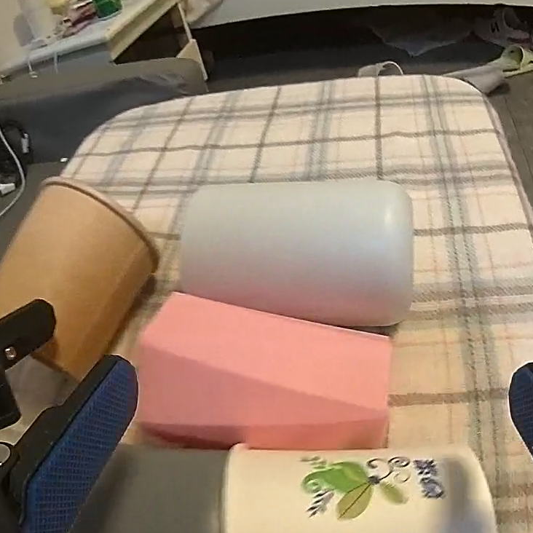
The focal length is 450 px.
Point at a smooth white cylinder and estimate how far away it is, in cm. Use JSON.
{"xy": [327, 253], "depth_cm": 18.5}
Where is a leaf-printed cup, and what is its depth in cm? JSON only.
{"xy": [323, 532], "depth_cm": 10.8}
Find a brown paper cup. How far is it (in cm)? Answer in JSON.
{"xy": [84, 256], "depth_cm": 20.3}
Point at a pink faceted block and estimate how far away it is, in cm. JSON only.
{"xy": [226, 374], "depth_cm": 15.5}
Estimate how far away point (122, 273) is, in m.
0.220
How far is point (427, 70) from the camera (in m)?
1.417
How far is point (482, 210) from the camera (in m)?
0.270
